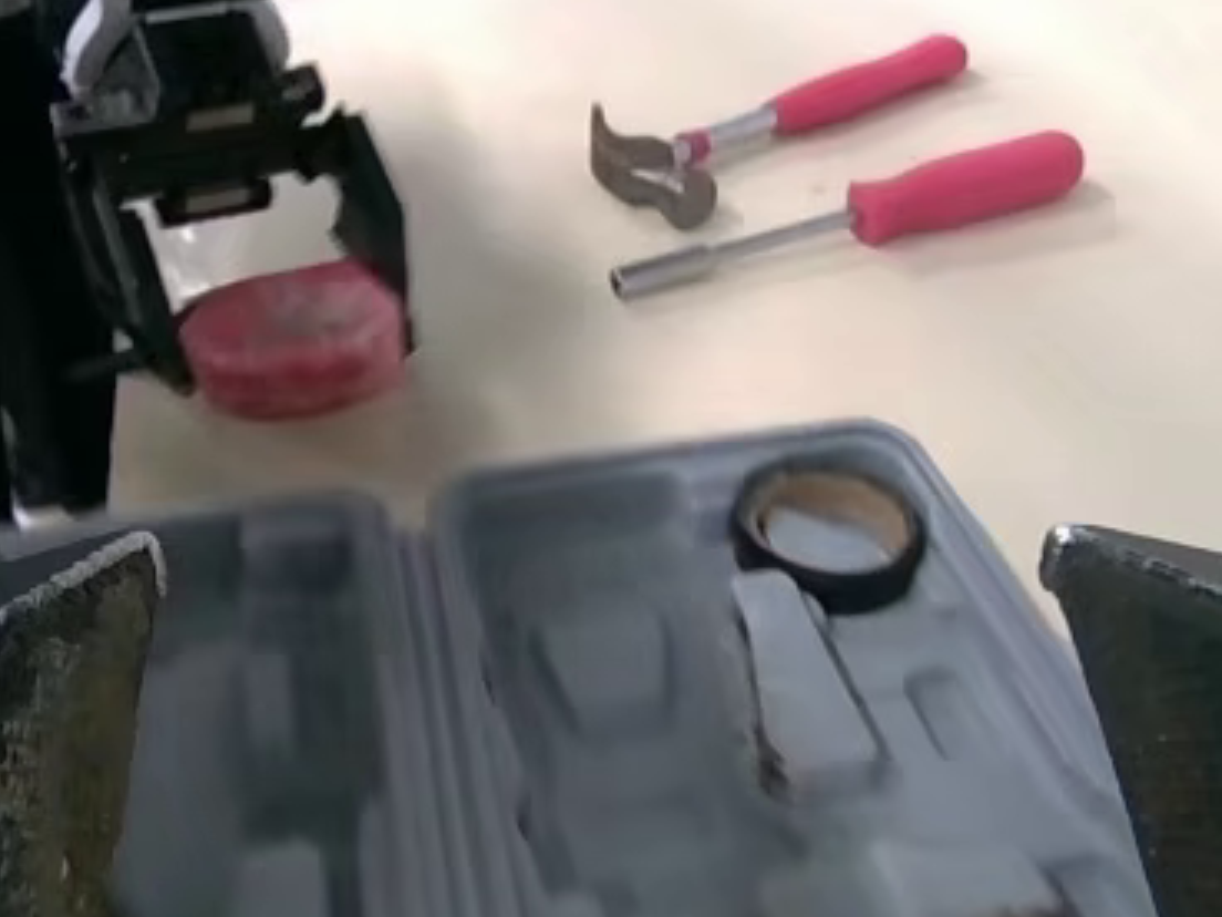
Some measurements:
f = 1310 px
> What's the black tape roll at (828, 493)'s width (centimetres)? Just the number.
4.2
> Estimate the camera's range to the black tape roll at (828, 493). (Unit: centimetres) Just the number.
30.7
